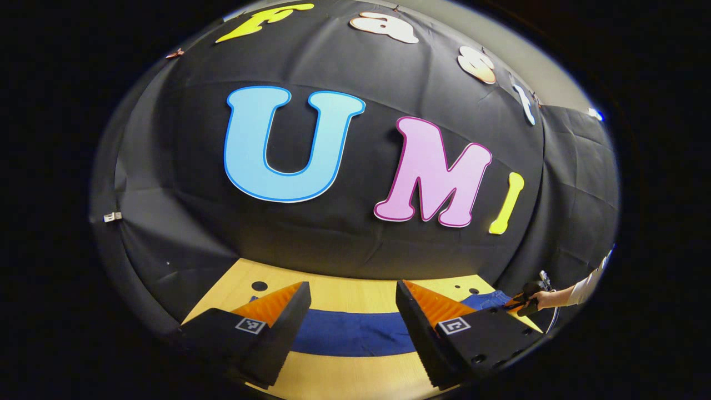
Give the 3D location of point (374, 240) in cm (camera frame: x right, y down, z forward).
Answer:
(5.6, 12.4, 51.2)

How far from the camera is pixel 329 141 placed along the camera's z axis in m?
0.375

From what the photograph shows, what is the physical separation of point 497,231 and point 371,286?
0.580 m

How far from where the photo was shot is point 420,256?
0.566 metres

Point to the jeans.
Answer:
(355, 333)

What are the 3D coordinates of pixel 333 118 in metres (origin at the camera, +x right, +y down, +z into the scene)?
(-0.050, -0.219, 0.354)

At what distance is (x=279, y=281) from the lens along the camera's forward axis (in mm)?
517

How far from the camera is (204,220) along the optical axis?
0.425 meters

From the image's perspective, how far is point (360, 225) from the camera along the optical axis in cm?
48.1

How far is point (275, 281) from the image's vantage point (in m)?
0.509

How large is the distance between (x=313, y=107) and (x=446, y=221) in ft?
1.701

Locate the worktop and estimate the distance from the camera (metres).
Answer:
(344, 291), 0.545 metres

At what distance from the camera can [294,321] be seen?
9.2 cm

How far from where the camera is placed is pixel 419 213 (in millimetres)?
479

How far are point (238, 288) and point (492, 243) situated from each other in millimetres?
1000

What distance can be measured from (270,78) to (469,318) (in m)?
0.548

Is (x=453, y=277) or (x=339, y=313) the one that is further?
(x=453, y=277)

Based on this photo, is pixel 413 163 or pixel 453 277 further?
pixel 453 277

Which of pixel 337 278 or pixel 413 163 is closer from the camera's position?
pixel 413 163
